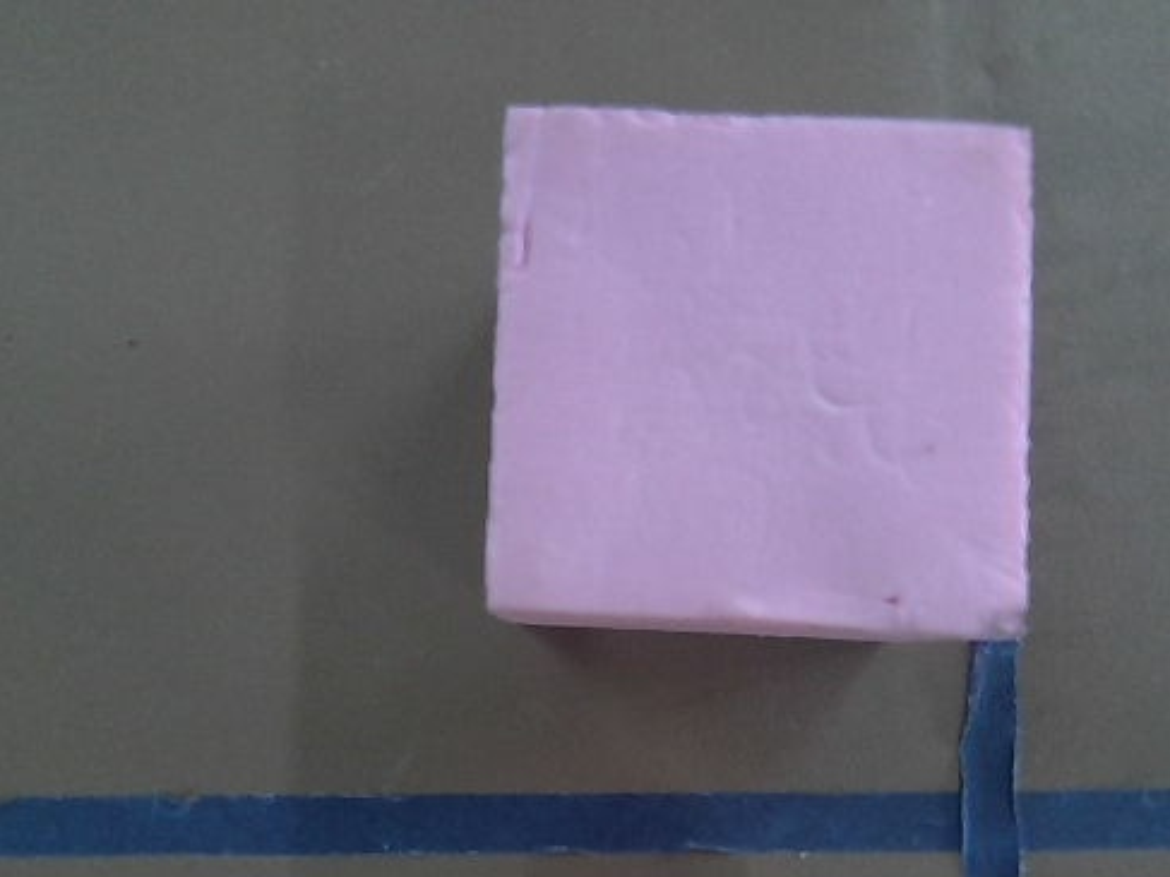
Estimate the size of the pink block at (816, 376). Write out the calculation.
Real size ~ 6.1 cm
Endpoints: (494, 364), (1027, 385)
Size in pixels = sqrt((1027 - 494)**2 + (385 - 364)**2) = 533 px
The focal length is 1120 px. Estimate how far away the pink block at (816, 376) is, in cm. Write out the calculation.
Depth = focal length * real size / size in pixels = 1120 * 6.1 / 533 = 12.8 cm
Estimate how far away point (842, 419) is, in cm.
12.8
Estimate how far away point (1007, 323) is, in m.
0.129
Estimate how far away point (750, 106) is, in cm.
19.2
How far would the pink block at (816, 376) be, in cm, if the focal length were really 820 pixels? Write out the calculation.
Depth = focal length * real size / size in pixels = 820 * 6.1 / 533 = 9.4 cm
